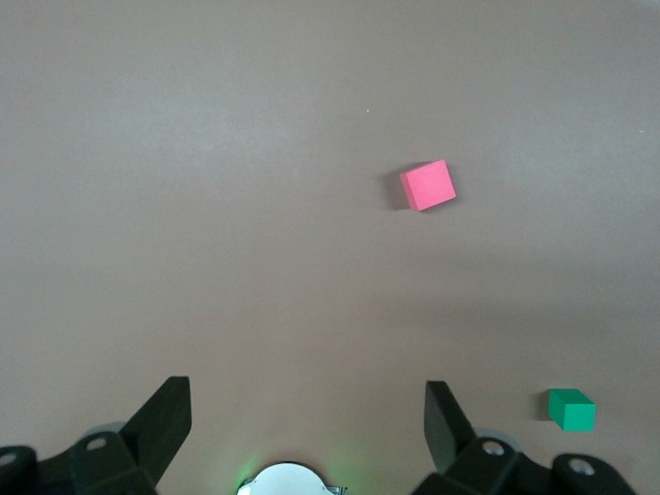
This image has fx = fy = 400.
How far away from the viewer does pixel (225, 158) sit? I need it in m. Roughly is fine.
approximately 0.64 m
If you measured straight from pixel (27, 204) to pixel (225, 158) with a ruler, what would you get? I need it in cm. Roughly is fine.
approximately 34 cm
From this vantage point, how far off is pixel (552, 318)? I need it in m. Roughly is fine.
approximately 0.68 m
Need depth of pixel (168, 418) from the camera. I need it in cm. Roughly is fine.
approximately 13 cm
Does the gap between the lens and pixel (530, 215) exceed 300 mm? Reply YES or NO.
YES
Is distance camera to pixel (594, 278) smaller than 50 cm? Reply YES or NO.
NO
